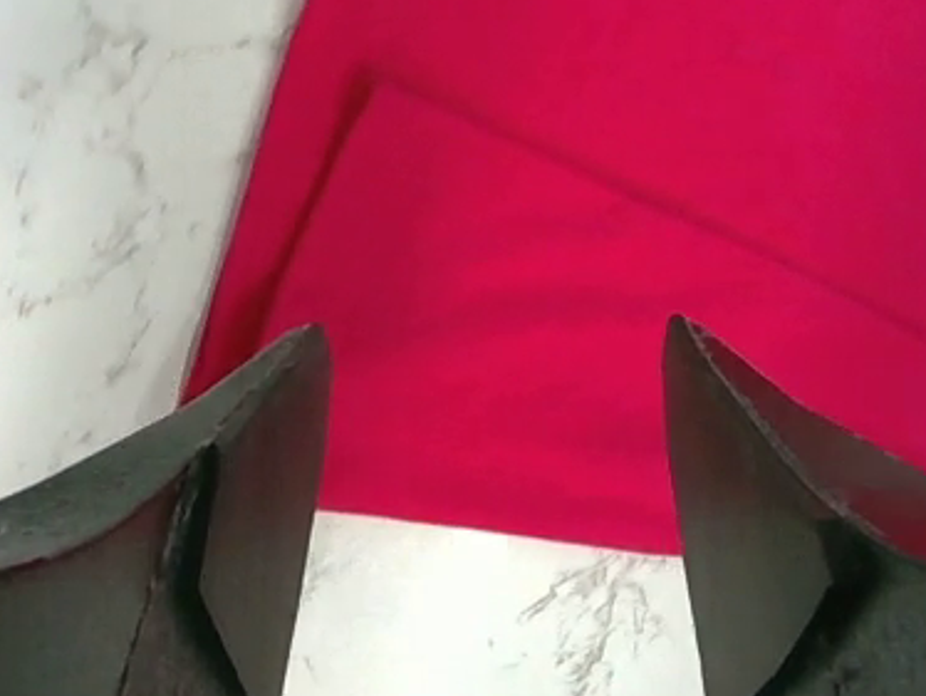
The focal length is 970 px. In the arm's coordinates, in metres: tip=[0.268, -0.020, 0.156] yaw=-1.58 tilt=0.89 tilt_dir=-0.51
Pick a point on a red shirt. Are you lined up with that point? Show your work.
Red shirt: pixel (736, 144)
Going straight down, the gripper lands at: (219, 223)
Error right in the picture ≈ 0.205 m
Error up in the picture ≈ 0.017 m
Picture right, in the arm's axes = (cos(yaw), sin(yaw)) = (cos(-1.58), sin(-1.58)) = (-0.009, -1.000)
Picture up, in the arm's axes = (-sin(yaw), cos(yaw)) = (1.000, -0.009)
Move = error right * picture right + error up * picture up = 0.205 * (-0.009, -1.000) + 0.017 * (1.000, -0.009) = (0.015, -0.205) m
Goal = tip + move = (0.268, -0.020) + (0.015, -0.205) = (0.283, -0.225) m
Distance to move = sqrt(0.015^2 + (-0.205)^2) = 0.206 m
Lined up (within 0.02 m)? 0.206 >= 0.02, so no
